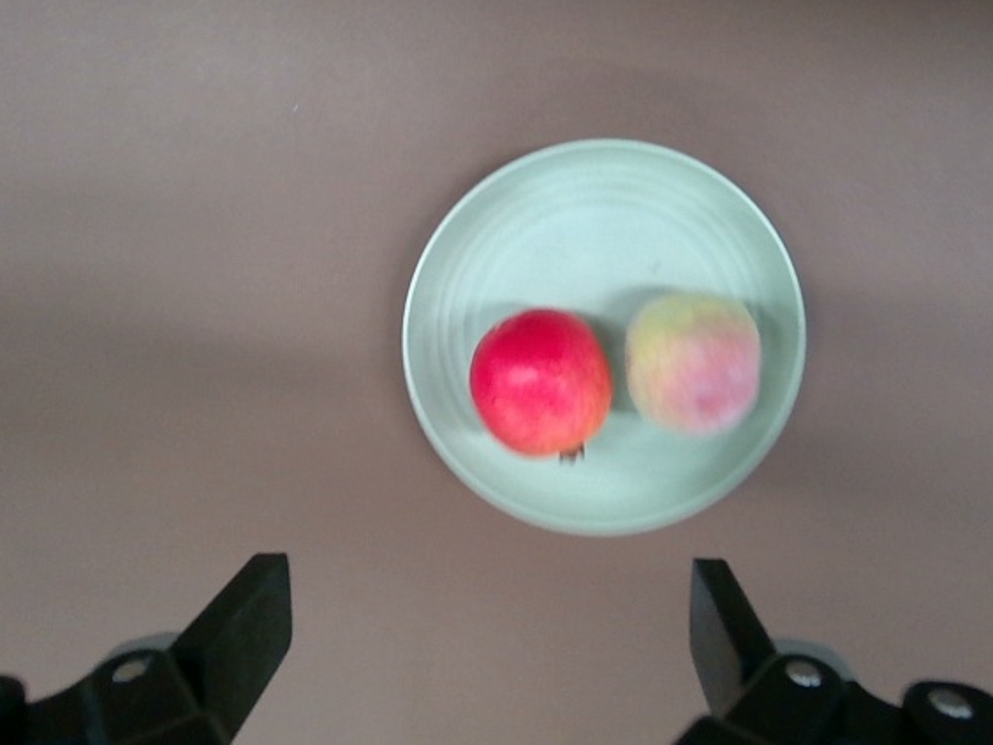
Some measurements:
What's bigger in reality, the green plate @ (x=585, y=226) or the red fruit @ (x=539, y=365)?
The green plate.
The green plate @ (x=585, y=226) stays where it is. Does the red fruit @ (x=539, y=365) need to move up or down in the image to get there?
Up.
